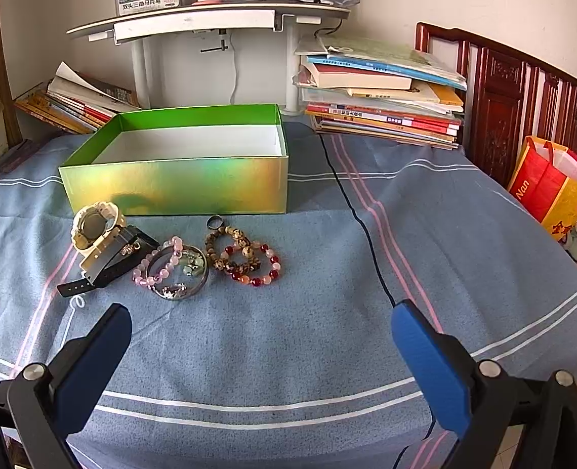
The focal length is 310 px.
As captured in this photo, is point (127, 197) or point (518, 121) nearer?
point (127, 197)

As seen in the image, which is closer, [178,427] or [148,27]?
[178,427]

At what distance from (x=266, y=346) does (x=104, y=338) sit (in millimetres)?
163

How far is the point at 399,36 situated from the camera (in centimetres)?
63.0

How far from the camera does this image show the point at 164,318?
0.24 meters

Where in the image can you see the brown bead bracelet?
(225,249)

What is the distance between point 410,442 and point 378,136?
0.50m

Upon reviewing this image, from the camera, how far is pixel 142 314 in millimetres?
241

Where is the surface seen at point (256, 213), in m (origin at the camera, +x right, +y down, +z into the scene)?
(-0.037, -0.024, 0.358)

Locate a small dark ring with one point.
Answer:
(215, 221)

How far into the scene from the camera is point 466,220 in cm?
36.9

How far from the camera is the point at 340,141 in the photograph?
526 millimetres

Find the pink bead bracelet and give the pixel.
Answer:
(159, 264)

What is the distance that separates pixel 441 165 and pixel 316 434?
464 millimetres

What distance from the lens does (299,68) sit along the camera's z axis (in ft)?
1.97

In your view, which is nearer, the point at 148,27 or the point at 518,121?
the point at 148,27

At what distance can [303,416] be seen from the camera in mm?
185

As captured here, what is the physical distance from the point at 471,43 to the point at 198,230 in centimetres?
85.0

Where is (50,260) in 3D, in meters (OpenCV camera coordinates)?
(-0.261, 0.034, 0.270)

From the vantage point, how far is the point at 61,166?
0.29 m

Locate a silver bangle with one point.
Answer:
(187, 284)
